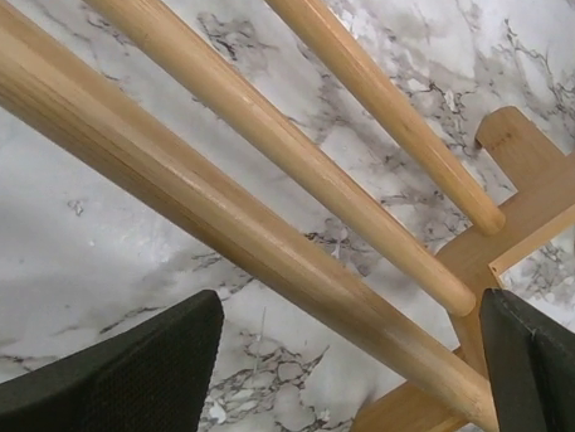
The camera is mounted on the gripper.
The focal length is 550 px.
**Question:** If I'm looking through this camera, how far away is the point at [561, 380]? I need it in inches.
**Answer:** approx. 3.2 inches

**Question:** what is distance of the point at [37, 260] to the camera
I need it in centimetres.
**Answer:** approx. 18.5 centimetres

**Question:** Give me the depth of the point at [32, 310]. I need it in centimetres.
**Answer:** approx. 18.4 centimetres

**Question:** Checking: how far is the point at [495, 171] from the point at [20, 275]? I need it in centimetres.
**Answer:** approx. 26.2 centimetres

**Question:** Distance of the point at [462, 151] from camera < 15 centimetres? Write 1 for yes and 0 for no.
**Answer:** 0

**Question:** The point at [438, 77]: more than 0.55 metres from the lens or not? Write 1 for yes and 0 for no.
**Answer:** 0

